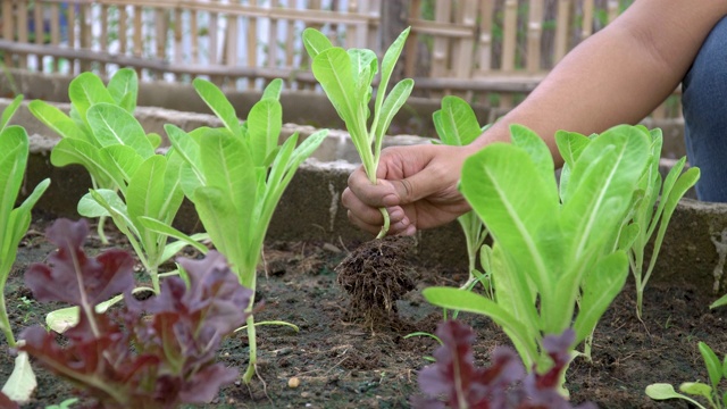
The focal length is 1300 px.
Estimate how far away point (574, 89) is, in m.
1.148
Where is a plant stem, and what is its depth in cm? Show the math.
Pixel: (252, 350)
Edge pixels: (248, 383), (251, 301)
Span in pixels = √((251 − 248)² + (383 − 301)²) = 82 px
Real span ≈ 5.4 cm
Distance from the camera = focal length × real span / span in pixels = 1300 × 5.4 / 82 = 85.6 cm
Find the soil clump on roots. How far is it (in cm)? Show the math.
Pixel: (377, 278)
Edge pixels: (362, 318), (392, 238)
Span in pixels = √((392 − 362)² + (318 − 238)²) = 85 px
Real span ≈ 6.6 cm
Distance from the camera = focal length × real span / span in pixels = 1300 × 6.6 / 85 = 100.9 cm
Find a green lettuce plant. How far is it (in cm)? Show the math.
Pixel: (239, 178)
Edge pixels: (211, 83), (245, 381)
Span in pixels = √((245 − 211)² + (381 − 83)²) = 300 px
Real span ≈ 19.6 cm
Distance from the camera = focal length × real span / span in pixels = 1300 × 19.6 / 300 = 84.9 cm
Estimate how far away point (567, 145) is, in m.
0.926
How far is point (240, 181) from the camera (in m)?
0.823
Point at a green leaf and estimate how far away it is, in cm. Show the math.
Pixel: (512, 205)
Edge pixels: (486, 148), (550, 286)
Span in pixels = √((550 − 486)² + (286 − 148)²) = 152 px
Real span ≈ 8.6 cm
Distance from the camera = focal length × real span / span in pixels = 1300 × 8.6 / 152 = 73.6 cm
